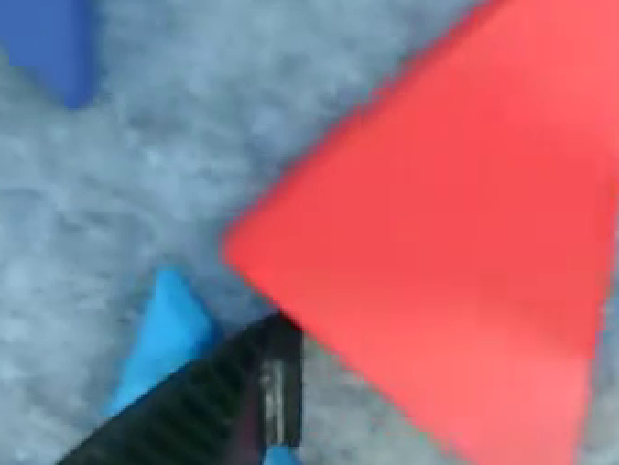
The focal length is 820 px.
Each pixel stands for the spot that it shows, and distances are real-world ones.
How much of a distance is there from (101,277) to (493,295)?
5.4 centimetres

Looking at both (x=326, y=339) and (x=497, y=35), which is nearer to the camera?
(x=497, y=35)

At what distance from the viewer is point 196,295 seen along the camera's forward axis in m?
0.12

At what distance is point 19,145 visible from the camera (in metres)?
0.11

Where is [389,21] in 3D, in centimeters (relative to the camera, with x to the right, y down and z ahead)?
(0.9, -2.5, 9.5)

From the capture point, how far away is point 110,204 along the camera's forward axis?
11.1 cm

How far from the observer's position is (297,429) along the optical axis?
111 mm

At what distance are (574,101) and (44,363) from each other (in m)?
0.08

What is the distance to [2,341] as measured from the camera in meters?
0.12

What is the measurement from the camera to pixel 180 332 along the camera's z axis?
11.1 cm

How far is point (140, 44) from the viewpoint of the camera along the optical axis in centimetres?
10.0

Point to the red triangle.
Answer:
[478,185]

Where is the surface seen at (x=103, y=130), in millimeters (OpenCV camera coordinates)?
(-26, -13, 106)

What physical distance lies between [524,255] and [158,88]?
5.0 cm

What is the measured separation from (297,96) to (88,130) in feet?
0.09

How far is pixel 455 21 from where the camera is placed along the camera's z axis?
0.310ft

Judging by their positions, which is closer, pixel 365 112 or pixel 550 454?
pixel 365 112
